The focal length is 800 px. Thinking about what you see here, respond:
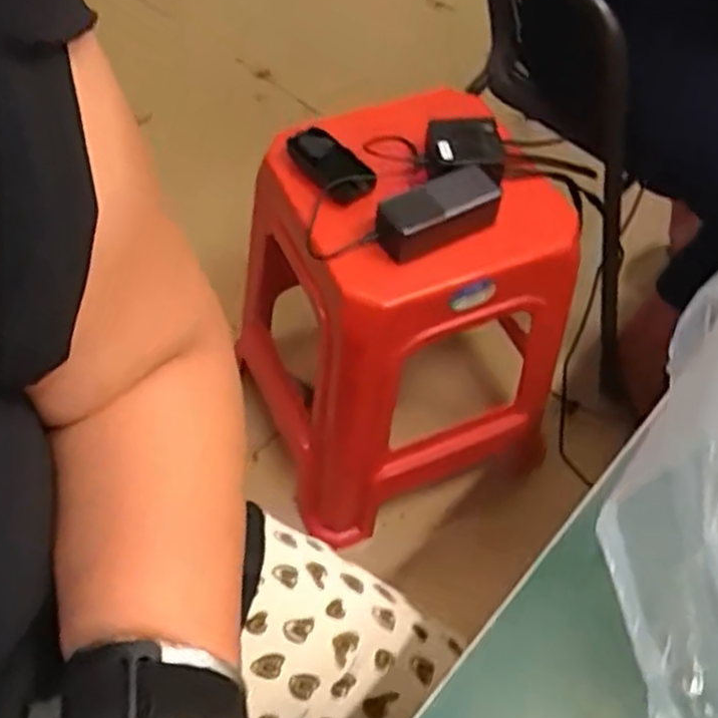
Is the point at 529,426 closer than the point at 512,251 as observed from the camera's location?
No

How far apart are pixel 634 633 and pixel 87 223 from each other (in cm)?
24.3

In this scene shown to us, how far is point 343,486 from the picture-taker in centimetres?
105.2

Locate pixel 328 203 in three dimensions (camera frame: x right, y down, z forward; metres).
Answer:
(-0.034, -0.174, 0.891)

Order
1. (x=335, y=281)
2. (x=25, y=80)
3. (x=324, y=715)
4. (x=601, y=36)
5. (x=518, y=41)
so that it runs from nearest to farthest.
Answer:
(x=25, y=80) → (x=324, y=715) → (x=335, y=281) → (x=601, y=36) → (x=518, y=41)

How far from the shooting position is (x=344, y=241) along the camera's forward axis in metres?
0.870

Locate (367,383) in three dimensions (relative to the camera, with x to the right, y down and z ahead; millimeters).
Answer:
(10, 29, 944)

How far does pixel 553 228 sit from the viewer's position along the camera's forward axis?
34.89 inches

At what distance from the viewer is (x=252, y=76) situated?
187.7 centimetres

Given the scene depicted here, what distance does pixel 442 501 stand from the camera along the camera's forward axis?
121.8cm

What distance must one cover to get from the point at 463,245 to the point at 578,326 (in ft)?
1.537

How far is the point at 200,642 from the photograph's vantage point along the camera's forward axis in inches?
10.94

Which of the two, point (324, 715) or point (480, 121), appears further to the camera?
point (480, 121)

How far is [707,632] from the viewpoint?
0.311 meters

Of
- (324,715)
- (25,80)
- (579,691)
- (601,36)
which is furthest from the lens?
(601,36)

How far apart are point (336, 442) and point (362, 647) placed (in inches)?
20.79

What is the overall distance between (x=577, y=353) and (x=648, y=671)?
1021 mm

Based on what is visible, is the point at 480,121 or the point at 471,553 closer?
the point at 480,121

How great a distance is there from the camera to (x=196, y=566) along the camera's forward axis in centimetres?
29.2

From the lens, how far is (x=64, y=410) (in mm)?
304

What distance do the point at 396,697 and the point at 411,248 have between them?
1.583 ft

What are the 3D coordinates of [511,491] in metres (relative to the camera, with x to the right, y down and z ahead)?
(0.230, 0.200, 1.199)

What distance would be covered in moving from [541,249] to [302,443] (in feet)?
1.358
